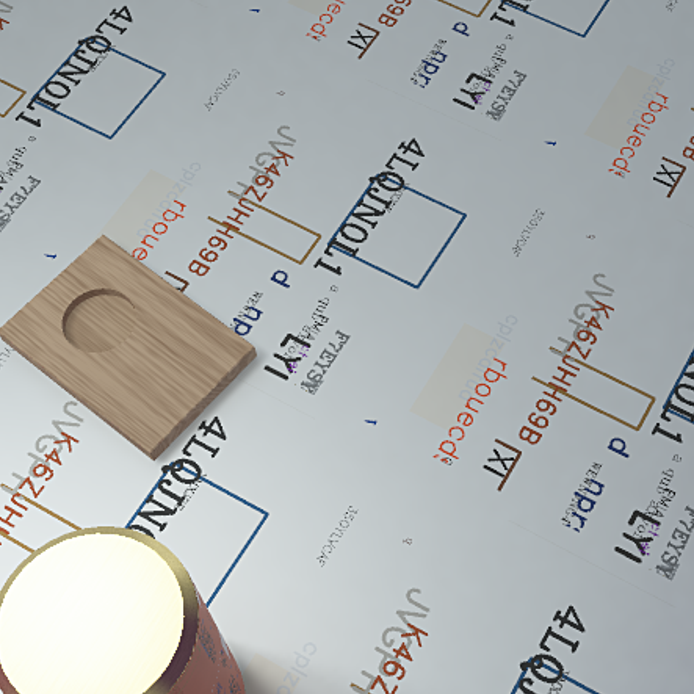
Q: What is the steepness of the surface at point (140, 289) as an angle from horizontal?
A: About 0°
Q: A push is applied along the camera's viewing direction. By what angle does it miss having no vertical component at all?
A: About 62°
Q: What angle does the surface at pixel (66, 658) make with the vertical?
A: About 90°
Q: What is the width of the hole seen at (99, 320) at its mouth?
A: About 3.3 cm
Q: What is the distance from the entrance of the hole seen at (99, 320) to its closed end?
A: About 0.6 cm
